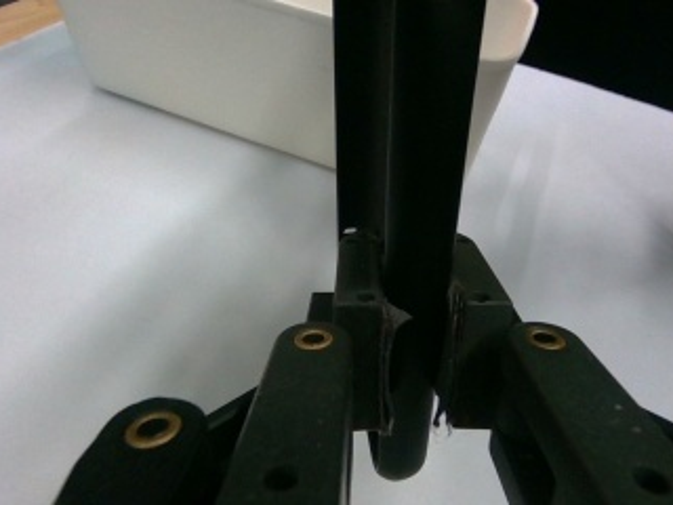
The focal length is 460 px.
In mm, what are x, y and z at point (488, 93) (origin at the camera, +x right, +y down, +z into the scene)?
(72, -75, 213)

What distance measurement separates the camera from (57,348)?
0.649ft

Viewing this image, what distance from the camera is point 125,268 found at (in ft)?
0.746

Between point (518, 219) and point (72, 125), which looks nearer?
point (518, 219)

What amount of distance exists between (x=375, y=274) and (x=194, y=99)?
9.46 inches

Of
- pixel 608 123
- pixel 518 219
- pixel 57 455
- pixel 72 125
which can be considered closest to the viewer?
pixel 57 455

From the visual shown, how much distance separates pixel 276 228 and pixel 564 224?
0.176 m

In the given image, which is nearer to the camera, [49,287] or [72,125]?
[49,287]

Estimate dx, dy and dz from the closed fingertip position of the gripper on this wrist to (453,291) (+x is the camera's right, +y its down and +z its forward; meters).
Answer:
(0.006, 0.000, -0.030)

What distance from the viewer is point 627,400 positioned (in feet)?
0.192

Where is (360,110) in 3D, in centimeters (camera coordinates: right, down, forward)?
(0.6, -3.4, 10.9)

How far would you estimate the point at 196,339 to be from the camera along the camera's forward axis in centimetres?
20.5

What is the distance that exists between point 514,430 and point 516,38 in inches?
7.84

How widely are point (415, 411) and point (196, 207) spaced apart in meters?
0.200

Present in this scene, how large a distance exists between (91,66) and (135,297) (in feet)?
0.590

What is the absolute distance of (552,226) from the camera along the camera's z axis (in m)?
0.273

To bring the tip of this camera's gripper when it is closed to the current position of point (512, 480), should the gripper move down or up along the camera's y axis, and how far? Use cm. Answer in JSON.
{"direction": "down", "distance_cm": 2.9}

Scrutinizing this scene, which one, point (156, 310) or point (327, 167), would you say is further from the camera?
point (327, 167)

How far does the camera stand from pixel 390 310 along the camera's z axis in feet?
0.274

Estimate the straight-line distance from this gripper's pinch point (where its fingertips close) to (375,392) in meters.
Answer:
0.036

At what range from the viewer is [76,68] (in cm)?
34.2

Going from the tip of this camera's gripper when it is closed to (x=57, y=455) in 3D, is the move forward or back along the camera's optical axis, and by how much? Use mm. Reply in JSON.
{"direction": "forward", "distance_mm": 57}

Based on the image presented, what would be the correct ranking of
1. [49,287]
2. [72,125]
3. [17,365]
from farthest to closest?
[72,125], [49,287], [17,365]

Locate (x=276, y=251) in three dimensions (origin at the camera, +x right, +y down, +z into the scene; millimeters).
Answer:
(-31, -1, 242)

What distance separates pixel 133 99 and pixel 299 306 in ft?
0.655

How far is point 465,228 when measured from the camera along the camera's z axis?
265mm

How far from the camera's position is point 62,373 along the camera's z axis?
0.191 m
